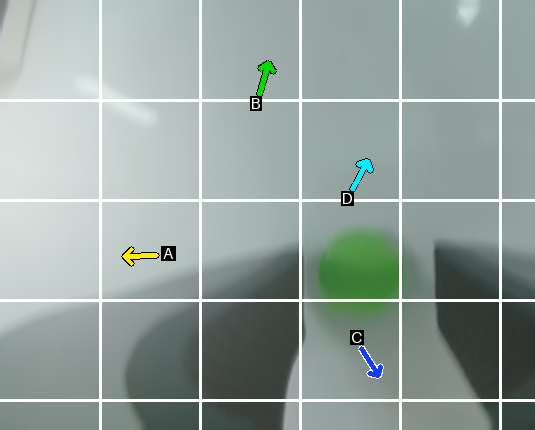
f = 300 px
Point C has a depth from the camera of 117mm.
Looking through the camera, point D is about 111mm away.
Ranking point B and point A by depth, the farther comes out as point A.
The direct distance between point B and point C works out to 134mm.
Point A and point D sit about 112mm from each other.
